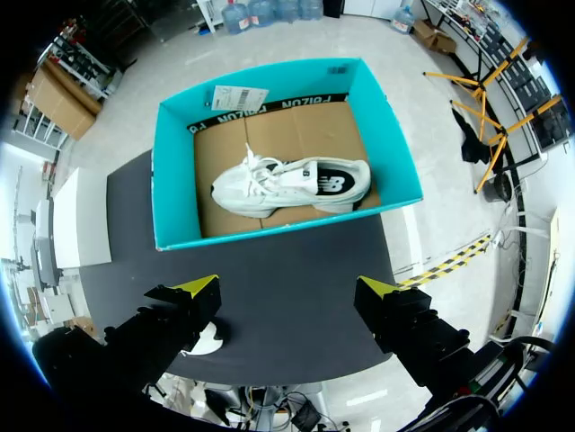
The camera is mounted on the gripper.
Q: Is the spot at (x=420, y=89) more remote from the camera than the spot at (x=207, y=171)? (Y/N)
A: Y.
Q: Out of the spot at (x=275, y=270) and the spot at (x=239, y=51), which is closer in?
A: spot at (x=275, y=270)
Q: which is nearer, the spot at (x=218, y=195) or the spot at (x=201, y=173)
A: spot at (x=218, y=195)
